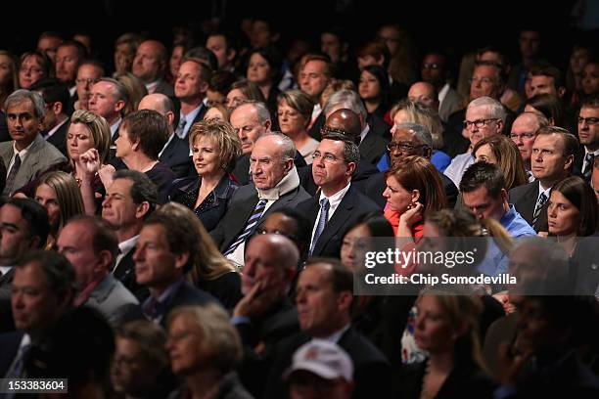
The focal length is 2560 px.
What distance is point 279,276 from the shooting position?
440 inches

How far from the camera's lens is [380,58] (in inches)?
934

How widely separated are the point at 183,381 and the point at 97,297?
1.99 m

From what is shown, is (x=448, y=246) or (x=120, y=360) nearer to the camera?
(x=120, y=360)

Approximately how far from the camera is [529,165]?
1731cm

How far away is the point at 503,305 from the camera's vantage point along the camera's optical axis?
40.4 ft

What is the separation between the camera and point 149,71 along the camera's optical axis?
2348 cm

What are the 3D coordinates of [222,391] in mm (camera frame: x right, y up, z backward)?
(-277, -693, -9234)

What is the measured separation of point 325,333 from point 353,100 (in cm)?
907

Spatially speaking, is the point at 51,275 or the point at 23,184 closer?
the point at 51,275

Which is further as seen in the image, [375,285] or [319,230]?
[319,230]

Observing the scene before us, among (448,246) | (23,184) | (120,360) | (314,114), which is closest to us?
(120,360)

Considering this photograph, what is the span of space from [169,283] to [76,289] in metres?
0.61

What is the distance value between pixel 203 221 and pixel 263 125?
2.69m

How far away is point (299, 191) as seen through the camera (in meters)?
15.7

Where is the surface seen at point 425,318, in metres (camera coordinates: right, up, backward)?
(0.50, -0.47, -10.12)

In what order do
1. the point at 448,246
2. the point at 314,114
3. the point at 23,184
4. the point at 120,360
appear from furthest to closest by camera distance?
the point at 314,114
the point at 23,184
the point at 448,246
the point at 120,360

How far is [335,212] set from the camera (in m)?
14.7

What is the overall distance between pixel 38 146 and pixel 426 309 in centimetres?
792

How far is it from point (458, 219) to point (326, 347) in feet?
9.20

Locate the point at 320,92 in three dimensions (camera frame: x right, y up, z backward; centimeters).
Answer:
(18, 92, -2211)

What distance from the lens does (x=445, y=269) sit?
1161cm

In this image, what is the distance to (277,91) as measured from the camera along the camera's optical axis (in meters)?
23.2
